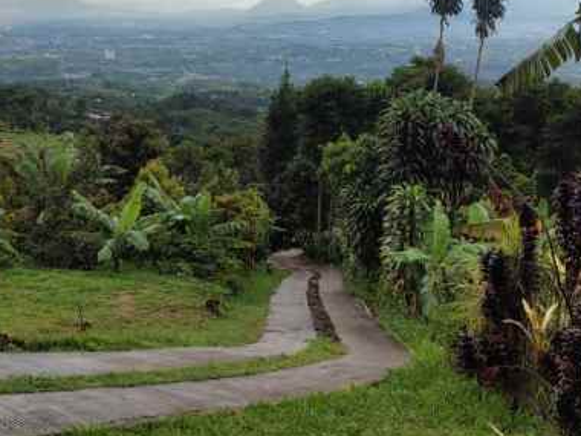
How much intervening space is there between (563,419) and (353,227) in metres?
16.6

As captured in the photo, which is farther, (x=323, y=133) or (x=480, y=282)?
(x=323, y=133)

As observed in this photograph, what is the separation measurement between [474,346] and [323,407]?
1738 millimetres

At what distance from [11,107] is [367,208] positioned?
51.1m

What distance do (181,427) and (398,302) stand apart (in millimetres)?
13003

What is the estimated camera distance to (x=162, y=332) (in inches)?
412

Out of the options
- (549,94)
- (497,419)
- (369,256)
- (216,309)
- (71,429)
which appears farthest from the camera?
(549,94)

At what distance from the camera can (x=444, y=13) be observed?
3602 cm

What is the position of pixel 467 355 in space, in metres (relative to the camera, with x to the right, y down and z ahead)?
(1.78, 1.37, 7.16)

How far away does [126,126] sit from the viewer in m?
27.6

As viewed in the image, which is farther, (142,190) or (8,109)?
(8,109)

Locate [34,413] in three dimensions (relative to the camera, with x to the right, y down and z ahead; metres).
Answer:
(-1.90, 1.43, 5.10)

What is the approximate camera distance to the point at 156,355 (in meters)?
8.49

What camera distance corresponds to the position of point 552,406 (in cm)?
517

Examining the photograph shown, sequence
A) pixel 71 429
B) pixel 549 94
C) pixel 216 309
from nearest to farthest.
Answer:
pixel 71 429 → pixel 216 309 → pixel 549 94

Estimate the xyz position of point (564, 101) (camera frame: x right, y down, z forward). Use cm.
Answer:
(1508, -651, 3750)

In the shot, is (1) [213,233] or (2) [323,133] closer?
(1) [213,233]

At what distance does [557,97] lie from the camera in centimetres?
3864

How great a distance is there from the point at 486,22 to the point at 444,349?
33.4 metres

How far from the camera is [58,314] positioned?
416 inches

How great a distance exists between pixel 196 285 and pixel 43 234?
402 centimetres

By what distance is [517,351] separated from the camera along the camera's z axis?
21.6 feet

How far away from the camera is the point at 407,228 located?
17431mm
